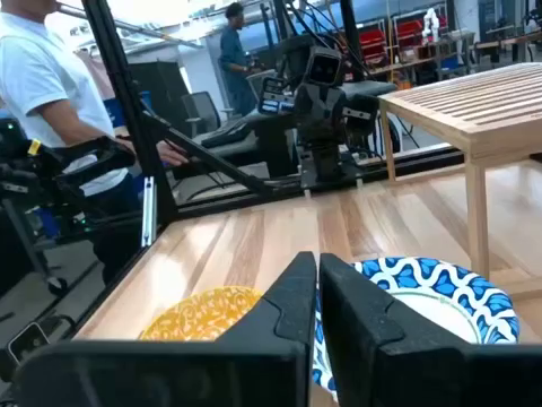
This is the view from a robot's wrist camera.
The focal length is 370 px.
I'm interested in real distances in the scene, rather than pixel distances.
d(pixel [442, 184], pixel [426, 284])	0.34 m
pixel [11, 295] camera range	3.07 m
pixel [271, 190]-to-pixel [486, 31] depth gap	2.82 m
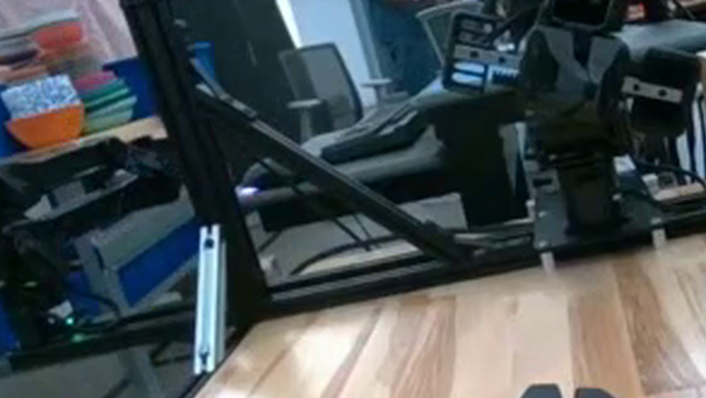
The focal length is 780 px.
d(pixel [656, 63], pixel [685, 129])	0.05 m
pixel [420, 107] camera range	1.14 m
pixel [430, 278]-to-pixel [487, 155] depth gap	0.30 m
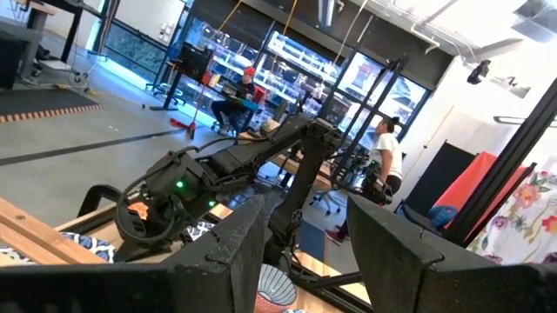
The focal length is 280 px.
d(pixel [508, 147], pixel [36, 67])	4.36 m
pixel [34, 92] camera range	2.91 m
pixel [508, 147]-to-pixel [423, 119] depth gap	4.01 m
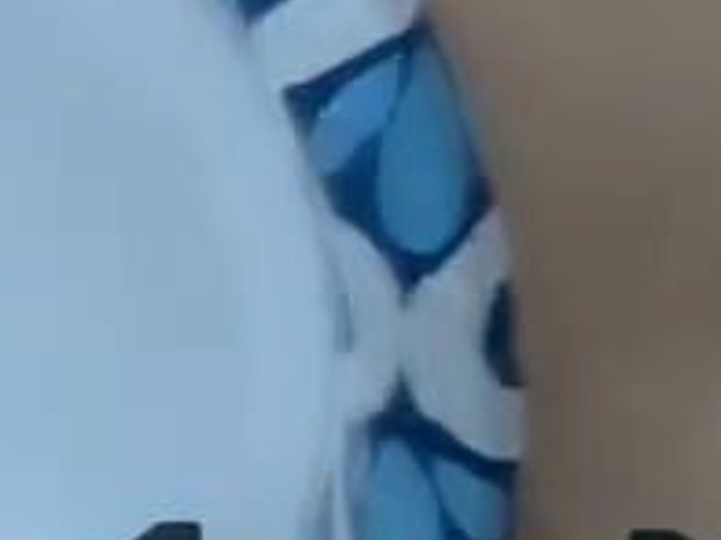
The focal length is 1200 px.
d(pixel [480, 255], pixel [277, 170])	0.05 m
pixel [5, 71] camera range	0.17 m
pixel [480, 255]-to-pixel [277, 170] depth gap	0.04 m
